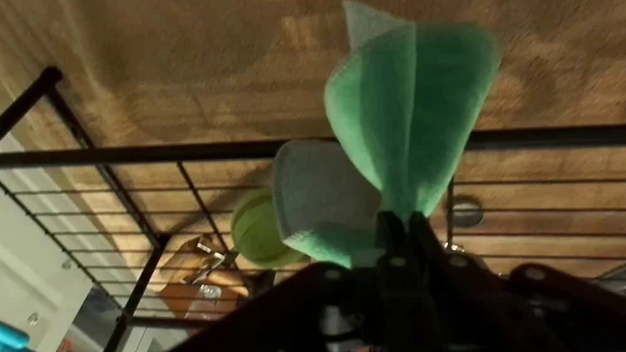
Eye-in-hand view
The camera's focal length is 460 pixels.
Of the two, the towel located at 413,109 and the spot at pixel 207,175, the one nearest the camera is the towel located at 413,109.
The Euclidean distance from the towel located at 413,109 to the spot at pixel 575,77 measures 0.310 m.
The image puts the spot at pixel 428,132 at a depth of 0.161 m.
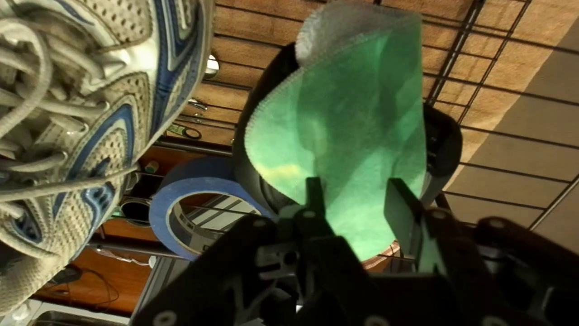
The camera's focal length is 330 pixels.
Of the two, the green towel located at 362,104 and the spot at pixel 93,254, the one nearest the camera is the green towel located at 362,104.
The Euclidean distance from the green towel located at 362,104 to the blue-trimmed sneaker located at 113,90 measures 0.122 m.
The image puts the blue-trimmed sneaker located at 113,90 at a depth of 0.162 m.
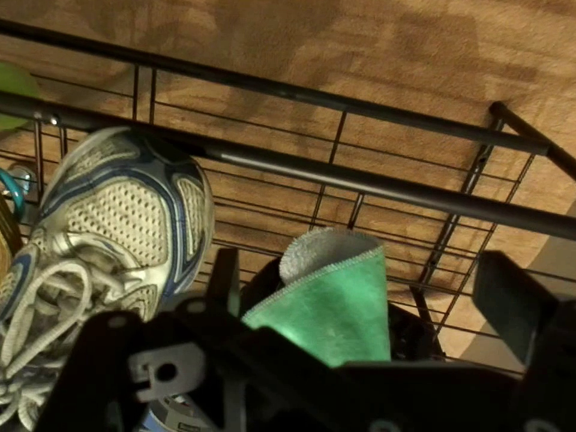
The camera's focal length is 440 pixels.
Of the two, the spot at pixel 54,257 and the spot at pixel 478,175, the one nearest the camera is the spot at pixel 54,257.
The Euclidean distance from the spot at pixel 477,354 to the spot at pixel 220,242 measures 0.474 m.
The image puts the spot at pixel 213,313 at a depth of 0.112 m.
